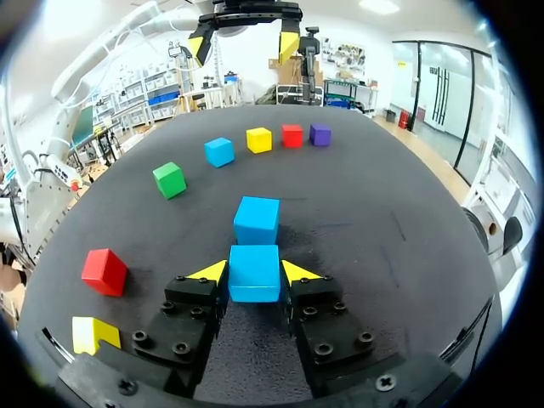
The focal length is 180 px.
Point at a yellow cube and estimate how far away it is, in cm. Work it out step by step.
Pixel: (259, 138)
Opposite edges: (246, 140), (271, 140)
Apparent size = 271 - 246 = 25 px
Actual size ≈ 3.8 cm
Depth = focal length × actual size / apparent size = 180 × 3.8 / 25 = 27.4 cm
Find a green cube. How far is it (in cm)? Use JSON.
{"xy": [168, 178], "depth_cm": 18.6}
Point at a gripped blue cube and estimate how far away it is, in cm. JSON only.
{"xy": [253, 263], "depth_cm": 9.7}
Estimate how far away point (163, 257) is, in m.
0.135
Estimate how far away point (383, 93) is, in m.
3.283
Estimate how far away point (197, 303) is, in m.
0.065
